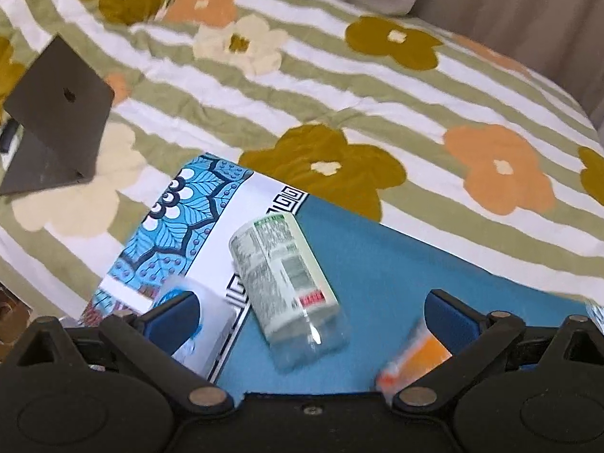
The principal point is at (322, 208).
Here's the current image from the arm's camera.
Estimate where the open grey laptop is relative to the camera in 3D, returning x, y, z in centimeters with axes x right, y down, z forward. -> [-44.2, -16.8, 48.4]
